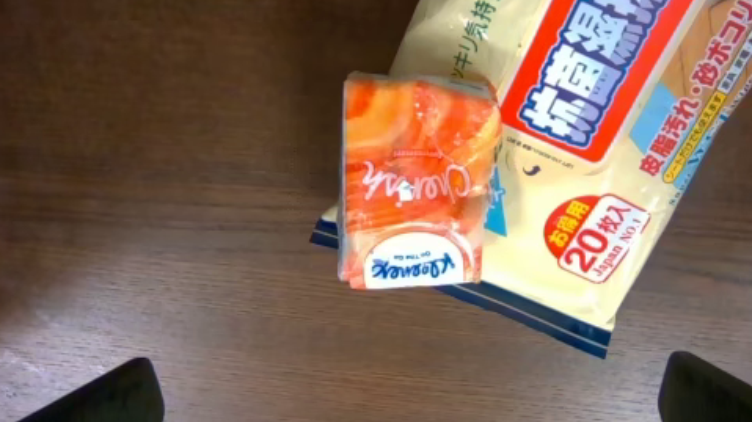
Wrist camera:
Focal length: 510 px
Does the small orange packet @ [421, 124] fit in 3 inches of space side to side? yes
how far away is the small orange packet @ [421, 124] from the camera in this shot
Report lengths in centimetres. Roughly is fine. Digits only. 17
